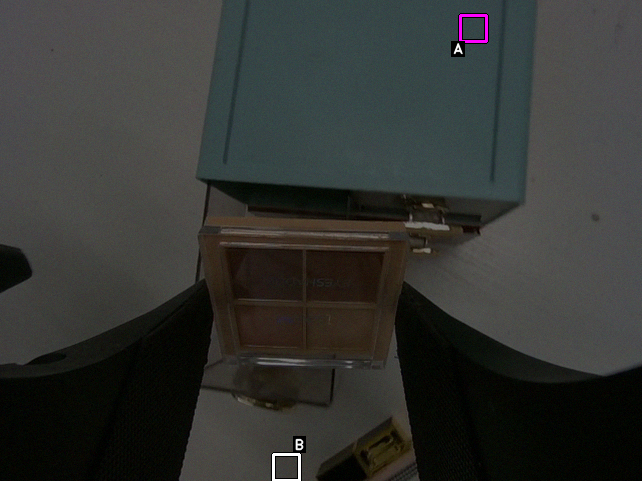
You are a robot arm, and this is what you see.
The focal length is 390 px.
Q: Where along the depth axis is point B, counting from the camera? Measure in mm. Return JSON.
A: {"estimate_mm": 325}
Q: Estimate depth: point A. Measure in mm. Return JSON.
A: {"estimate_mm": 193}
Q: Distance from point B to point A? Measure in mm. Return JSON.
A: {"estimate_mm": 337}
